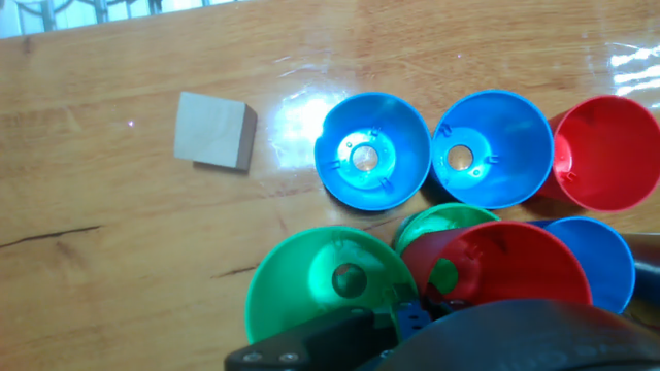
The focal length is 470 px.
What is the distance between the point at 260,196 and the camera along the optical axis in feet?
1.283

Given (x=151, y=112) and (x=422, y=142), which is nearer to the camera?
(x=422, y=142)

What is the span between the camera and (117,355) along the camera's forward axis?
390 mm

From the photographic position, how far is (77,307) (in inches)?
15.36

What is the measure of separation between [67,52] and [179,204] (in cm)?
15.7

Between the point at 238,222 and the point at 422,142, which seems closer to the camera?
the point at 422,142

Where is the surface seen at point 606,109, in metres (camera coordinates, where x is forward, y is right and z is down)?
(0.322, 0.186, -0.053)

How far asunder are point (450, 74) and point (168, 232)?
27.0 centimetres

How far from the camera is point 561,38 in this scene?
392 mm

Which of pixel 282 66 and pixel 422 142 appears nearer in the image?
pixel 422 142

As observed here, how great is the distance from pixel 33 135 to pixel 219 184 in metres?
0.159

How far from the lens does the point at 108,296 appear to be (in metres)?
0.390

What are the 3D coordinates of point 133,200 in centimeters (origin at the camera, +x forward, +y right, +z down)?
(39.0, -16.9, 1.1)

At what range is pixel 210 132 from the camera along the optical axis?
339 millimetres

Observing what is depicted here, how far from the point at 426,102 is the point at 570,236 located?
0.152m

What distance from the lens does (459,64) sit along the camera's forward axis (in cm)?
39.1

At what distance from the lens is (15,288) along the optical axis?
0.389 meters

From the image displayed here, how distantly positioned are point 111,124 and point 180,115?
0.089 metres

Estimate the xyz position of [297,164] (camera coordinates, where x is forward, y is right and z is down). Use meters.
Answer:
(0.391, -0.033, -0.019)

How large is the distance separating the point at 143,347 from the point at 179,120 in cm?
19.6

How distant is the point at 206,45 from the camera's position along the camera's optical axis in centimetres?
39.0
